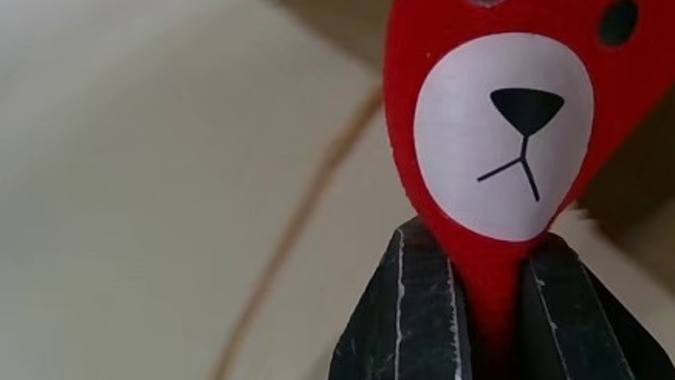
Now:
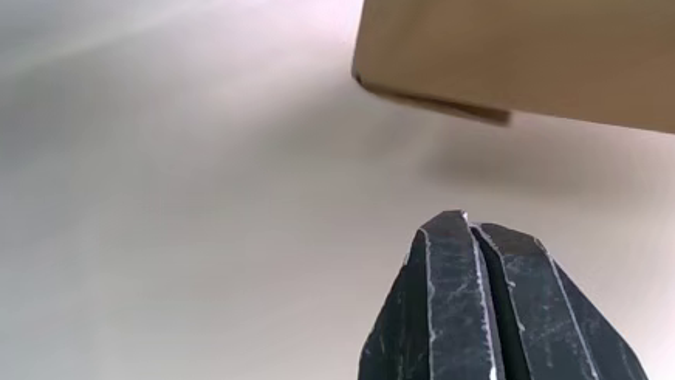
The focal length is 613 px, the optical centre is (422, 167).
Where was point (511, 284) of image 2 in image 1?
on the gripper
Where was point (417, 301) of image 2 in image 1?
on the gripper
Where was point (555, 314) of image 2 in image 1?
on the gripper
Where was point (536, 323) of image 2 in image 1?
on the gripper
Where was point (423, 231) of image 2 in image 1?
on the gripper
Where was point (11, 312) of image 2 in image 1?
out of view
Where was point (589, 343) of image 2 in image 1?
on the gripper
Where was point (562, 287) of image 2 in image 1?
on the gripper
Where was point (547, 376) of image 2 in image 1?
on the gripper
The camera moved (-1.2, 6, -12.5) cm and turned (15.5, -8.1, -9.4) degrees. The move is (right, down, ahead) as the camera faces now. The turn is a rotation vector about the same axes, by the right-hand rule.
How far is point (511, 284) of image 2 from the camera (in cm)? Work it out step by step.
Match in image 1: it moves with the camera, so can't triangulate
Depth ~ 7.1 cm
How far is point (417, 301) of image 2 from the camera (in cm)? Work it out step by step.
Match in image 1: it moves with the camera, so can't triangulate
Depth ~ 7.0 cm
